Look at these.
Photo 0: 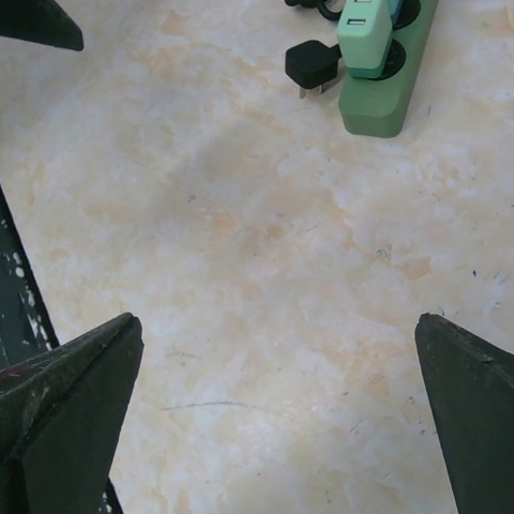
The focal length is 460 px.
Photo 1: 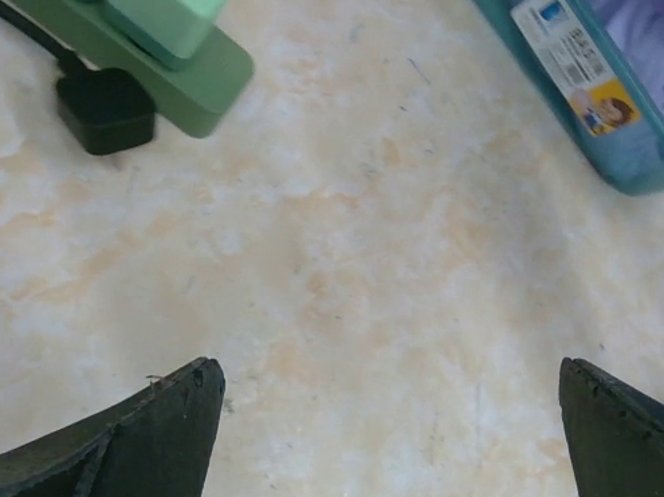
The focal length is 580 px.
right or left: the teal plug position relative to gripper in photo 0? Right
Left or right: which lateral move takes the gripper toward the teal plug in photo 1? Left
